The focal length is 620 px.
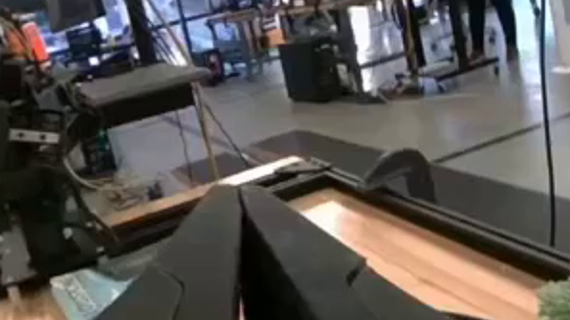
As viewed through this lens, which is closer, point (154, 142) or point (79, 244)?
point (79, 244)

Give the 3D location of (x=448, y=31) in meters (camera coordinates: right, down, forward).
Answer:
(1.248, -1.012, 5.004)

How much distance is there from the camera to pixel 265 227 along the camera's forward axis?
0.09m

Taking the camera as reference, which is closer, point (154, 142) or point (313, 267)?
point (313, 267)

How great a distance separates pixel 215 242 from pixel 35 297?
66.7 centimetres

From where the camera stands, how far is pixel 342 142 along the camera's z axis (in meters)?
4.11

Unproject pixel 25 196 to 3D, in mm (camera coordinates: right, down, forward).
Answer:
(-304, 44, 694)

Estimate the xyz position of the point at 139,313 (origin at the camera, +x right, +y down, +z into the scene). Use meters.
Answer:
(-0.015, 0.016, 0.063)

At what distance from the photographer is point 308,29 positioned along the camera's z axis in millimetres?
5384

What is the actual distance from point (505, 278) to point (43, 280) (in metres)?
0.48

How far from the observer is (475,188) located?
298.8cm

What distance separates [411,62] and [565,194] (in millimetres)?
2444

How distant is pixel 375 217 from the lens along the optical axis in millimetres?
725

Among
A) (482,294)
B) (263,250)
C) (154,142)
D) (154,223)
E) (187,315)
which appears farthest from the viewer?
(154,142)

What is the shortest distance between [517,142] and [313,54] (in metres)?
2.12

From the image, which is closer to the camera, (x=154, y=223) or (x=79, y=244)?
(x=79, y=244)

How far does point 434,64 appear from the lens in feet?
16.62

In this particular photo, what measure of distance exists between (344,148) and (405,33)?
1.45 m

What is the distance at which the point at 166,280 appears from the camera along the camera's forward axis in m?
0.07

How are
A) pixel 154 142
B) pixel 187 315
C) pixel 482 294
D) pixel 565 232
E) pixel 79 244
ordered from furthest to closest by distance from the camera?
pixel 154 142 → pixel 565 232 → pixel 79 244 → pixel 482 294 → pixel 187 315

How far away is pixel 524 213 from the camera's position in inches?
103.70

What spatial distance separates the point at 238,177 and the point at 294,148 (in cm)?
325.7

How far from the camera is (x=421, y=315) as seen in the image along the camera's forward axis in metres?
0.07
